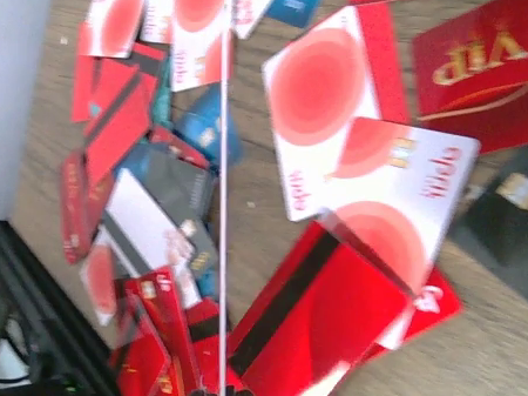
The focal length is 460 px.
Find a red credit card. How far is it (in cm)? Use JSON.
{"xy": [327, 302], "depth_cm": 20.1}
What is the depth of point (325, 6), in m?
0.211
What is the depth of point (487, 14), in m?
0.161
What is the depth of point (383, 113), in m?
0.189
